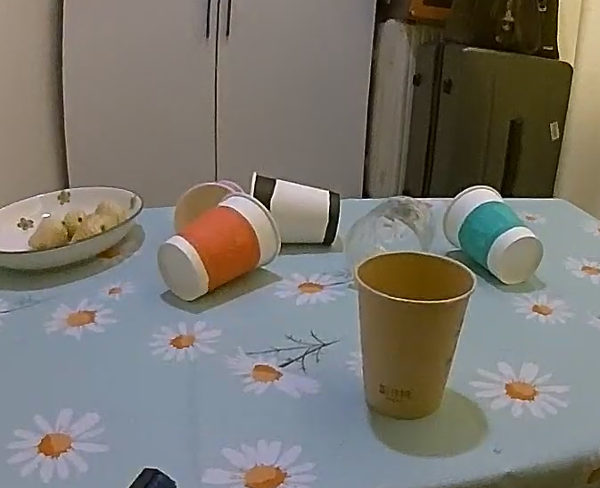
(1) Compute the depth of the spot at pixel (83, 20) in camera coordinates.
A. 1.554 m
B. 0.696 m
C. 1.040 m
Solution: A. 1.554 m
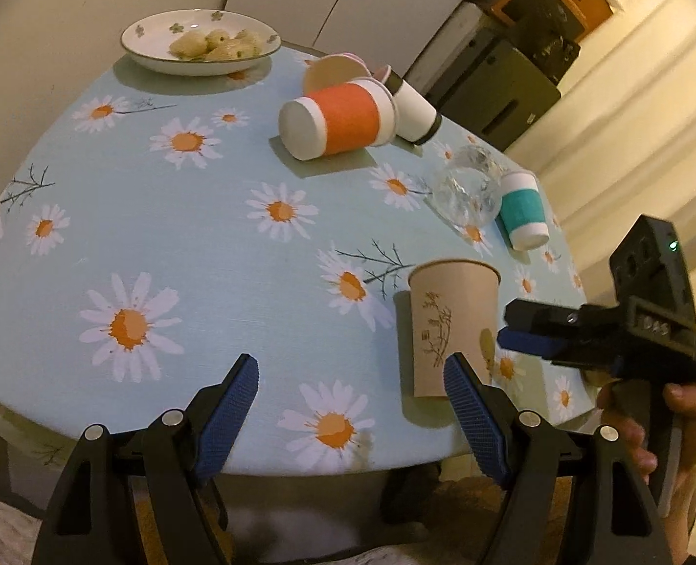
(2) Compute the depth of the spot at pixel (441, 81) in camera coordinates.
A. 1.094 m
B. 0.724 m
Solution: A. 1.094 m
